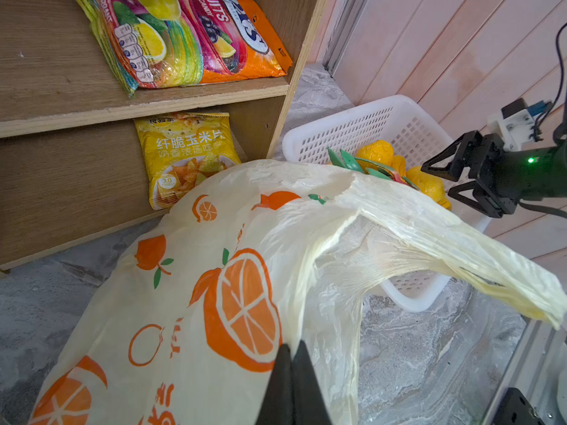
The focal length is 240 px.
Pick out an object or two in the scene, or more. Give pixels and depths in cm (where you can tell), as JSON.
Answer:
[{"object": "candy packet", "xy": [194, 40], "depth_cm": 19.6}, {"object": "yellow packet", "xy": [187, 158], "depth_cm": 33.4}, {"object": "plastic bag", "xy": [216, 294]}]

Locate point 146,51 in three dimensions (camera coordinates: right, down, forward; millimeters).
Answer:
(-99, -109, 179)

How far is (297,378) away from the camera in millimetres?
72

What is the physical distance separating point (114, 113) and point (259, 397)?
200mm

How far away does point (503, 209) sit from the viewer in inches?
12.78

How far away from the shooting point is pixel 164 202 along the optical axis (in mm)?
308

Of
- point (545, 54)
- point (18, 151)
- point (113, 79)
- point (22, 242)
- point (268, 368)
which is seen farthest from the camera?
point (545, 54)

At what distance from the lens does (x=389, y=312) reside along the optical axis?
36.2 cm

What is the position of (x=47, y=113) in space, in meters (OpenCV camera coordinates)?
(-0.154, -0.061, 0.163)

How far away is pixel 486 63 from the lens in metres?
0.44

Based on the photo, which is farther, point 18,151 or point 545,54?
point 545,54

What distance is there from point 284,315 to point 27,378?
285 millimetres

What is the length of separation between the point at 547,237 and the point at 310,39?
0.57 m

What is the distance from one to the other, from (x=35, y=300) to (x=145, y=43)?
0.859ft

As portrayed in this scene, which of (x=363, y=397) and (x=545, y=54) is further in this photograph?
(x=545, y=54)

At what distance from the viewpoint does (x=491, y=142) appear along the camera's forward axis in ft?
1.00

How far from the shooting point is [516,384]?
0.37 meters

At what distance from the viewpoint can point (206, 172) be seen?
0.33 metres
